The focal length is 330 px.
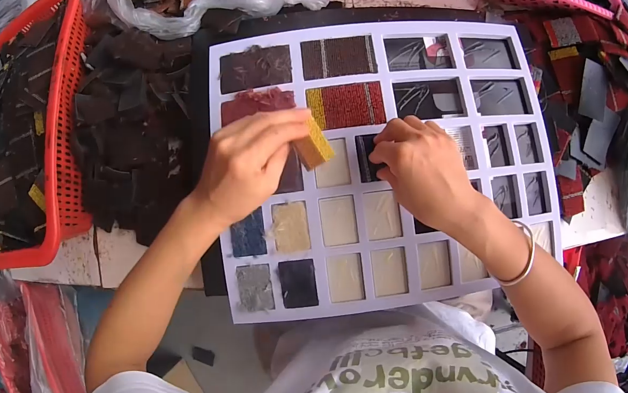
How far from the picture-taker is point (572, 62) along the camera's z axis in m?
0.353

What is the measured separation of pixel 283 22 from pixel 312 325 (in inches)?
17.69

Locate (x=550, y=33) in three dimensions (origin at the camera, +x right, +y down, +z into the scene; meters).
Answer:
(0.361, -0.254, 0.363)

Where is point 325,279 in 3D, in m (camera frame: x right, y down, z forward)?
(0.013, 0.091, 0.355)

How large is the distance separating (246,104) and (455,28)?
287 mm

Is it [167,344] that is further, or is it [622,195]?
[167,344]

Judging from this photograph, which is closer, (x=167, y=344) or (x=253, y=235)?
(x=253, y=235)

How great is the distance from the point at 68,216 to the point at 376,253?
40.0 centimetres

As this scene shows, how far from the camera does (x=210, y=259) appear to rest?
36.6 centimetres

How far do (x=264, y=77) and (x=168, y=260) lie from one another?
228mm

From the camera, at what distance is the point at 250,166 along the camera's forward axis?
0.259 metres

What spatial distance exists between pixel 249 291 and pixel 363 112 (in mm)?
238

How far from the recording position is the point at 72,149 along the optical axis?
35.5cm

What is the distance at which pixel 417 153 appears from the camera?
26.9 centimetres

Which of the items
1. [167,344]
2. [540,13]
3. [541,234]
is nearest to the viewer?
[541,234]

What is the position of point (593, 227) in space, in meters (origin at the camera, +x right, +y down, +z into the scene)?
(0.452, 0.048, 0.389)

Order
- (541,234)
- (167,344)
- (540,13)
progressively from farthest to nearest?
(167,344), (540,13), (541,234)

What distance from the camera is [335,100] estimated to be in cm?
36.4

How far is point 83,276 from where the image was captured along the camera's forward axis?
441mm

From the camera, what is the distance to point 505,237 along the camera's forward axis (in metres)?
0.250

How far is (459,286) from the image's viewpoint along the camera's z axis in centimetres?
34.1

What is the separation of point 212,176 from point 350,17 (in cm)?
28.3

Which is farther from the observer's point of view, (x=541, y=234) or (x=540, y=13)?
(x=540, y=13)
